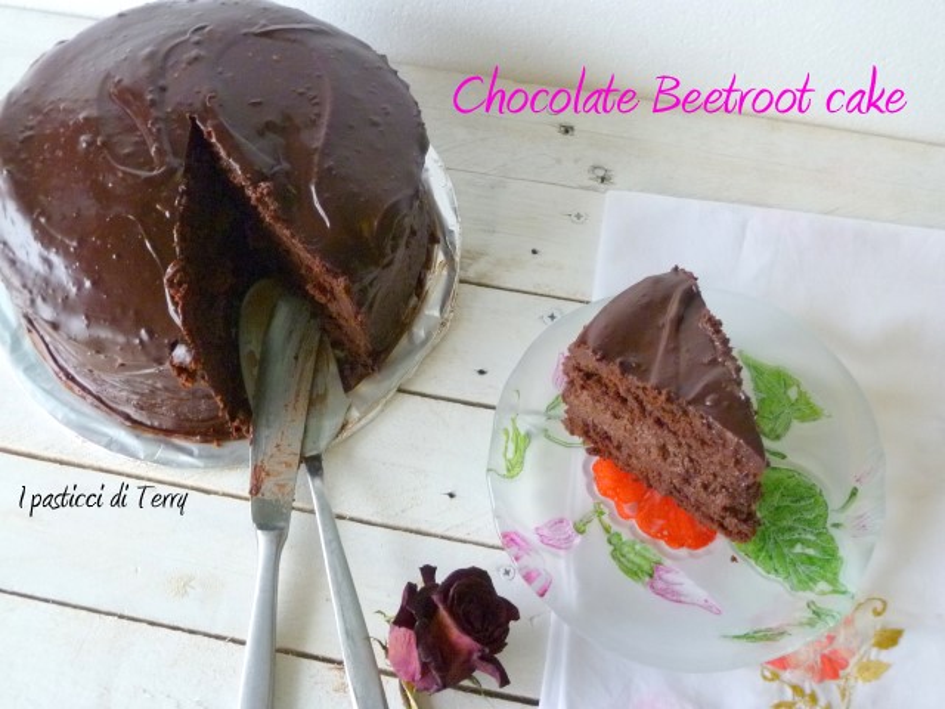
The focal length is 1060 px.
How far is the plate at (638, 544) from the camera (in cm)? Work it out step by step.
Endpoints: (487, 479), (884, 479)
Physical size: about 20.9 cm
Size in pixels = 884 - 487 = 397 px
Distance from the camera = focal length * physical size / size in pixels = 1060 * 20.9 / 397 = 55.8 cm
